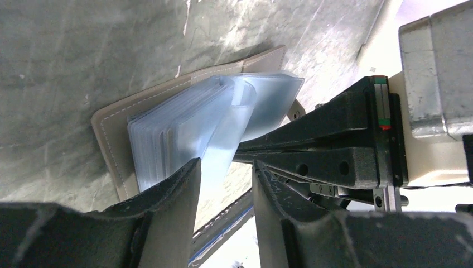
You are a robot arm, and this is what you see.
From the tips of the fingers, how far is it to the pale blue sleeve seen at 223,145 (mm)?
17 millimetres
